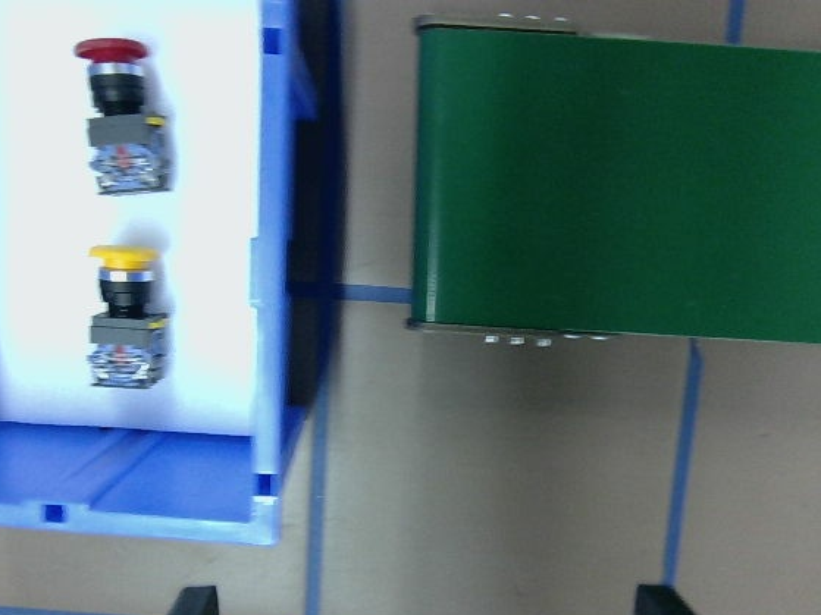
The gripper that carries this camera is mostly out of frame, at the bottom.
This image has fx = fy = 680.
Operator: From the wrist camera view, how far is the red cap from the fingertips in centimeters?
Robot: 32.4 centimetres
